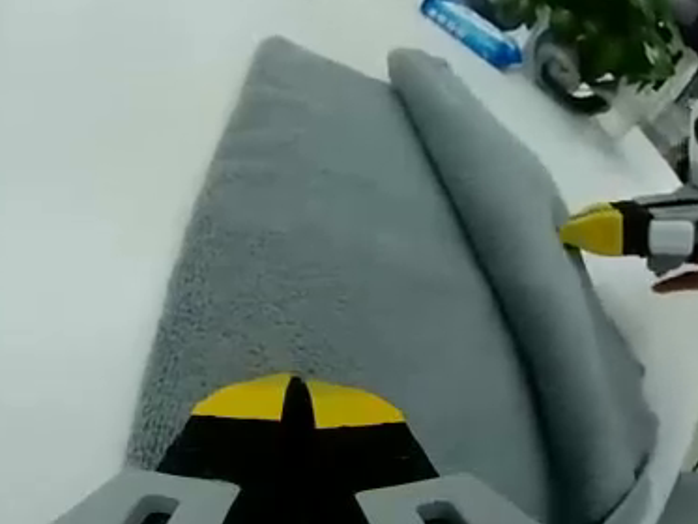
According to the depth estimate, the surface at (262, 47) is 23.9 centimeters from the camera.
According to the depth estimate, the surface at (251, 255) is 14.3 centimeters from the camera.
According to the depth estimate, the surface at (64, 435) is 8.5 centimeters from the camera.
